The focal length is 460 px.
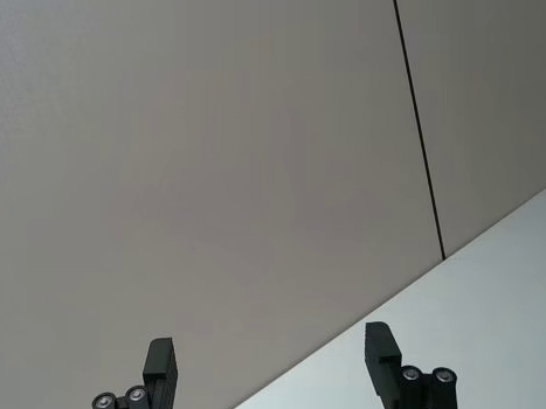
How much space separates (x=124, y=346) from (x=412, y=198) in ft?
1.026

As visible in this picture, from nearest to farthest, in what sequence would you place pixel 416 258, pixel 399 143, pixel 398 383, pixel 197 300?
pixel 398 383
pixel 197 300
pixel 399 143
pixel 416 258

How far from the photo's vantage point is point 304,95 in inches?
15.54

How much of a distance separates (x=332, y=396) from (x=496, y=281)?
0.694 ft

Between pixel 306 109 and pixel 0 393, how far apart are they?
12.24 inches

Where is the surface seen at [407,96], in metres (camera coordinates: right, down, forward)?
(0.133, -0.108, 0.460)

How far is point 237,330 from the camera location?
0.389 metres

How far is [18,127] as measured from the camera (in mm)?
282

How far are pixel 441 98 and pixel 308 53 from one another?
17.5 centimetres

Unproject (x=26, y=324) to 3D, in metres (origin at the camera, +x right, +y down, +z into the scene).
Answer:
(-0.164, 0.080, 0.299)

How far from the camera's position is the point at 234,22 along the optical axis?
1.153 feet

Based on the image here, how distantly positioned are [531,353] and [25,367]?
380mm

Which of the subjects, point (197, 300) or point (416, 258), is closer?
point (197, 300)

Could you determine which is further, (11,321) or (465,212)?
(465,212)

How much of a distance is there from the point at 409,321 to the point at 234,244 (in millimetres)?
191

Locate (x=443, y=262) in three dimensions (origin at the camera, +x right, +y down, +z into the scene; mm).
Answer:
(189, 64, 520)

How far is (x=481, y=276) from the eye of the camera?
48.4 cm

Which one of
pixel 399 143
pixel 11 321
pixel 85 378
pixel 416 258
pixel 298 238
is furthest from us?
pixel 416 258

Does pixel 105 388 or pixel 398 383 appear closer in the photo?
pixel 398 383

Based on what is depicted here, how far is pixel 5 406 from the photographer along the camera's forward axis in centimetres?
29.8

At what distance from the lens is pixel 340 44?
0.408 m

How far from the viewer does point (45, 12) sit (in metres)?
0.283

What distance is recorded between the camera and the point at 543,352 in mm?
375
